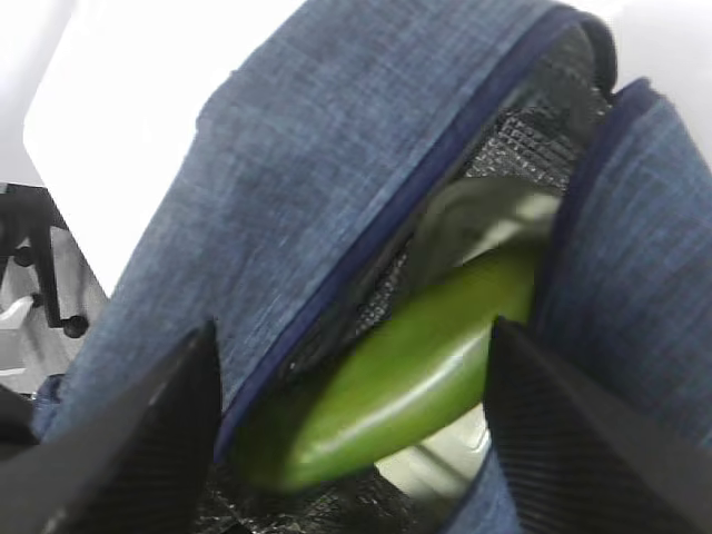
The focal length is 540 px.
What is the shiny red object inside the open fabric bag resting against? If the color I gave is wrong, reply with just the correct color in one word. Green
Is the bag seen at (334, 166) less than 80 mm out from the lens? no
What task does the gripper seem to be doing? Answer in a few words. Handling items in a bag
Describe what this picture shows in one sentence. A close-up view looks into an open blue fabric bag holding a smooth, shiny green object, with dark blurry gripper fingers at the bottom edge.
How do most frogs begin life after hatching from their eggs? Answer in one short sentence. Most frogs begin life as tadpoles that swim in water.
